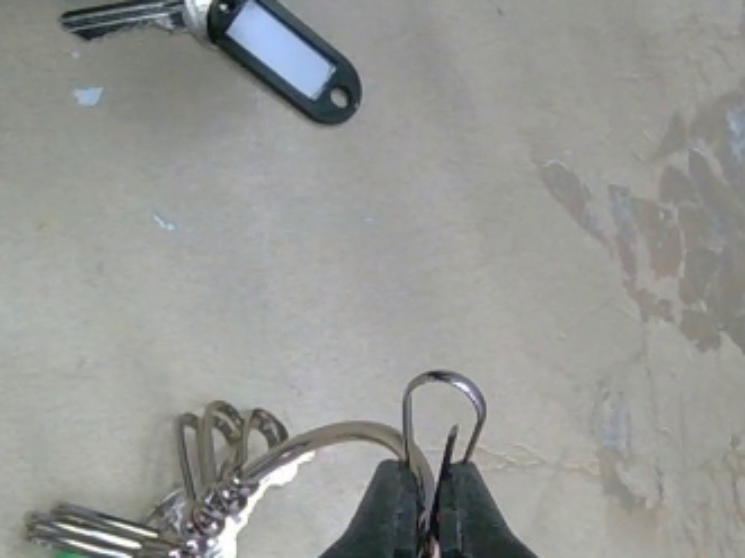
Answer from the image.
How much length does the black key tag at 248,25 have? Round it. 5 cm.
Work out how far the black key tag at 248,25 is from the camera's viewpoint. Round it. 25 cm.
